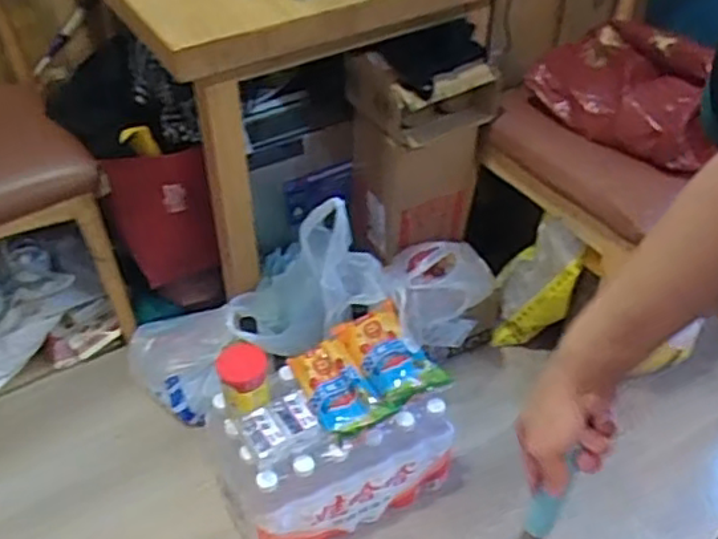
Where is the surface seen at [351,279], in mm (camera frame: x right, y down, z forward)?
(-15, 19, 1399)

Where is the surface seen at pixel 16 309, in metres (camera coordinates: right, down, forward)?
(-0.702, 0.083, 1.531)

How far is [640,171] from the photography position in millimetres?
1289

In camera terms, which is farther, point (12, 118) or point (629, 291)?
point (12, 118)

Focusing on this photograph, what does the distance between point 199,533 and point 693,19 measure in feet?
4.356

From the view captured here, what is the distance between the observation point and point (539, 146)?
53.61 inches

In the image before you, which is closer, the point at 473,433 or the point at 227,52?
the point at 227,52

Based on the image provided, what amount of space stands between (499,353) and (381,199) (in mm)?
423

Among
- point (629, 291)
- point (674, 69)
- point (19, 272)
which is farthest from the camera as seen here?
point (19, 272)

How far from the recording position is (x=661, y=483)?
58.53 inches

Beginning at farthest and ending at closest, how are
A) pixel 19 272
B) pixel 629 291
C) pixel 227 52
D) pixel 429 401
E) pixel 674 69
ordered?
pixel 19 272 > pixel 674 69 > pixel 429 401 > pixel 227 52 > pixel 629 291

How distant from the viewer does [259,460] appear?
1.140m

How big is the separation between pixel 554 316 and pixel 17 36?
1376 mm

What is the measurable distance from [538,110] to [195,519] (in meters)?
0.983

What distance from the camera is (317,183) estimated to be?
1590mm

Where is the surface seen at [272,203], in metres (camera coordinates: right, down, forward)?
(-0.182, -0.139, 1.578)

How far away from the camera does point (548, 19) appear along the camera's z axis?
5.393ft

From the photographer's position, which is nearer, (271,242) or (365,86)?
(365,86)

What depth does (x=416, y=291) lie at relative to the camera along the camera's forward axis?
1354 millimetres

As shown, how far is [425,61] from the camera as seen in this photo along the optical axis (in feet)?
4.749

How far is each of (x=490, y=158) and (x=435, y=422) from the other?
52.7cm

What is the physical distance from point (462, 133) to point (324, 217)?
1.057 feet

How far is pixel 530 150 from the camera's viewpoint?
1.365m
